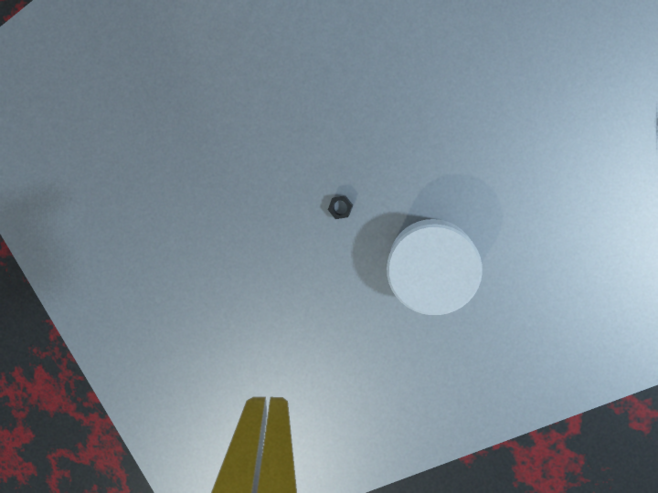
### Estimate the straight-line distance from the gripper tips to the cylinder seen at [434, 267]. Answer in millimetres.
174 millimetres

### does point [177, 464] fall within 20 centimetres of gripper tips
no

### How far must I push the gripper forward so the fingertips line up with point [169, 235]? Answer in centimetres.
19.9 centimetres

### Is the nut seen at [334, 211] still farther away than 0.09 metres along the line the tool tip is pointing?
yes

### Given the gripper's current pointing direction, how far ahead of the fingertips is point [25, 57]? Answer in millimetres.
262 millimetres

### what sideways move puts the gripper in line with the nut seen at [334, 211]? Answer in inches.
0.6 inches to the right

